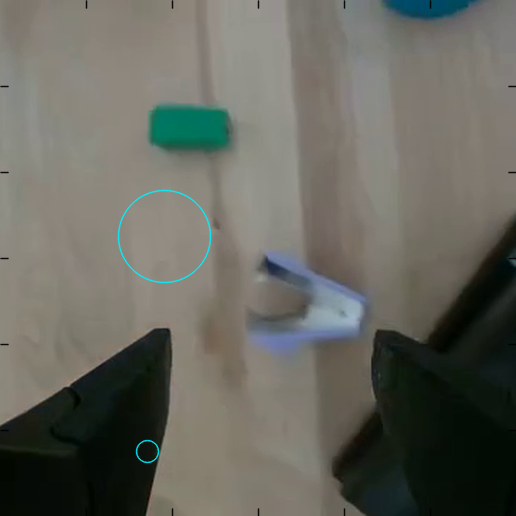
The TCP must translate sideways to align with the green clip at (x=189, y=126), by 0.028 meters to the left.
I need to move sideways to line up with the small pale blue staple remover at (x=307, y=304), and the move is 0.030 meters to the right.
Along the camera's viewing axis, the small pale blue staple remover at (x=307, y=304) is 0.231 meters out.
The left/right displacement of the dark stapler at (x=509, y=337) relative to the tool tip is 0.098 meters to the right.
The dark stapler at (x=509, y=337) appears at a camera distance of 0.176 meters.
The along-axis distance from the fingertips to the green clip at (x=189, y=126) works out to 0.139 meters.
